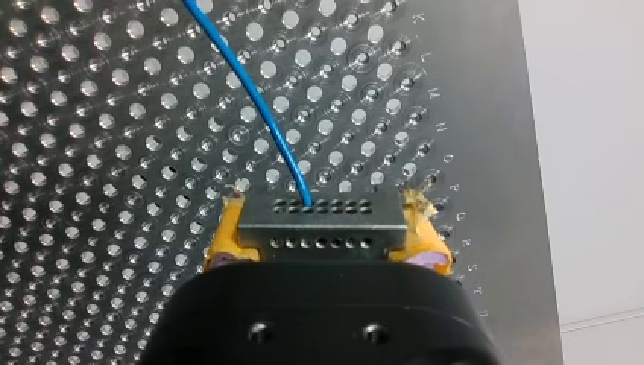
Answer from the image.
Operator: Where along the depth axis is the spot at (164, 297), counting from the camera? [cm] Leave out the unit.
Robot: 32.1
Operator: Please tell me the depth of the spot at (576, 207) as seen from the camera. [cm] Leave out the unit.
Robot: 44.0
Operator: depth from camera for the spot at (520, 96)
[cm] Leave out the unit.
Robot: 25.1
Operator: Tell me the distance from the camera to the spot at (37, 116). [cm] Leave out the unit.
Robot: 26.7
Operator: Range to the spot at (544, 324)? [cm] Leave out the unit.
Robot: 31.9
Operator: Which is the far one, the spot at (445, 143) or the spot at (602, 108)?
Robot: spot at (602, 108)
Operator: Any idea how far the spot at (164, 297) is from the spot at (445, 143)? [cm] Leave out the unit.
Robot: 21.7
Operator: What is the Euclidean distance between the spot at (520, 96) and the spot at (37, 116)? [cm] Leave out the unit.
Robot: 27.6
